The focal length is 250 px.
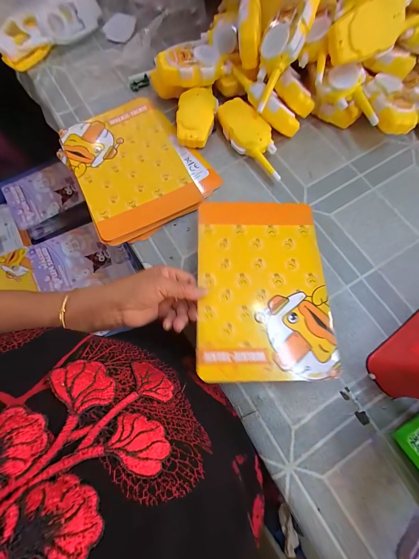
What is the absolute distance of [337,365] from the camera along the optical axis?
0.292 m

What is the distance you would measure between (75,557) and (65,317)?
22.2 centimetres

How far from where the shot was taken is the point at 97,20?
54.5 centimetres

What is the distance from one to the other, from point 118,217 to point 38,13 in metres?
0.495

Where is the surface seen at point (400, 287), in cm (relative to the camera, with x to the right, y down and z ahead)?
(28.1, 1.1, 36.2)

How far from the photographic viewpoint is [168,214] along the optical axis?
1.286 ft

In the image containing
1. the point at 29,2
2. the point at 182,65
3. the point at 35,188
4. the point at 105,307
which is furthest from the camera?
the point at 35,188

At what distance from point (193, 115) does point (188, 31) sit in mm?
268

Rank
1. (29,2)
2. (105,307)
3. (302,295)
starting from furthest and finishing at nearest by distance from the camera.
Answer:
(29,2) > (302,295) > (105,307)

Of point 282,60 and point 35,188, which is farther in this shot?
point 35,188

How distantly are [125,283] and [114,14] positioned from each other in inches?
24.36

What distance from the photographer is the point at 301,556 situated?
2.692 feet

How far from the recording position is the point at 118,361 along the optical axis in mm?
227

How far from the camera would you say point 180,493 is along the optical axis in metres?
0.158

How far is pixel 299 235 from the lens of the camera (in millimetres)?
354

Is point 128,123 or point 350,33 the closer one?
point 350,33

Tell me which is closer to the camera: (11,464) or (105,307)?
(11,464)

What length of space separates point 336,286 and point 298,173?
20.2 cm

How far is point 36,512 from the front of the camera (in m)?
0.119

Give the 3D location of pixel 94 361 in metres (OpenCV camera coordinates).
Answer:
(-0.099, 0.070, 0.210)

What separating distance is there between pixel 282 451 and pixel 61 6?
88.4cm

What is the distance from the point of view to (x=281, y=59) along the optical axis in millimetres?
367

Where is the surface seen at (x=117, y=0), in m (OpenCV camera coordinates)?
(-0.195, -0.596, 0.524)
